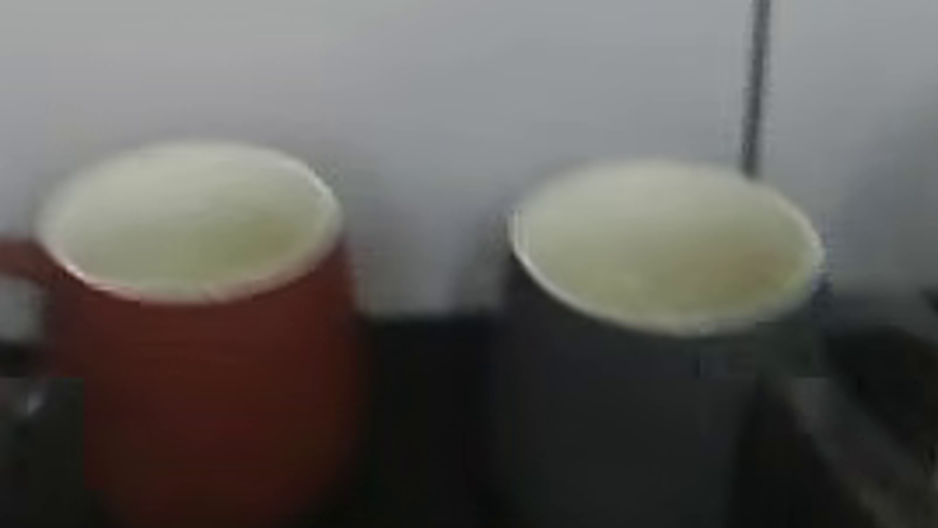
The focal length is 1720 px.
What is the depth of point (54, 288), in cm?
45.3
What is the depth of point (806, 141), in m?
0.543
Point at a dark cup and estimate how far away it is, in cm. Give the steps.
Position in the image: (663, 288)
Endpoints: (500, 495), (809, 227)
Span in the image = sqrt((809 - 500)^2 + (495 - 227)^2) = 409 px
Real span: about 10.7 cm
Distance from the camera = focal length * real span / span in the image = 1720 * 10.7 / 409 = 45.0 cm
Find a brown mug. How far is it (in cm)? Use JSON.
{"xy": [159, 323], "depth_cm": 43.1}
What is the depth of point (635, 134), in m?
0.541
